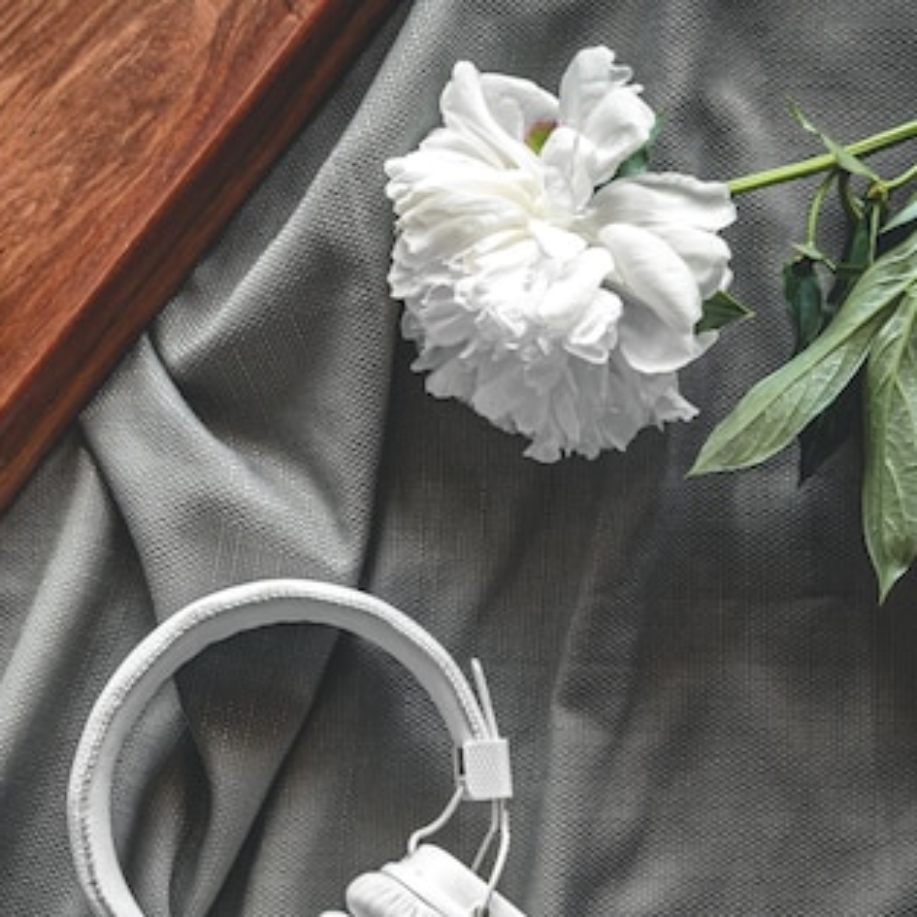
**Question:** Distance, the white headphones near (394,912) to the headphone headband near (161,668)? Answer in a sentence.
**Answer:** The 3D distance between the white headphones near (394,912) and the headphone headband near (161,668) comes to 11.6 centimetres.

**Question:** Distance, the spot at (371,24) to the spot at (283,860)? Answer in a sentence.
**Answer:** The 3D distance between the spot at (371,24) and the spot at (283,860) comes to 30.1 centimetres.

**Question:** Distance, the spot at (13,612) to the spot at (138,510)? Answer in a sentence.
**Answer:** The 3D distance between the spot at (13,612) and the spot at (138,510) comes to 6.1 centimetres.

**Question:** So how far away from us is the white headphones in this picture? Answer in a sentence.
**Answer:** The z-distance from the camera to the white headphones is 83.4 centimetres.

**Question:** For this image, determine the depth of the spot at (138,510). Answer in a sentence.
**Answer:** The spot at (138,510) has a depth from the camera of 90.7 centimetres.

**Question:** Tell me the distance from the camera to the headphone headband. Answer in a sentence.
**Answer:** The image puts the headphone headband at a depth of 86.8 centimetres.

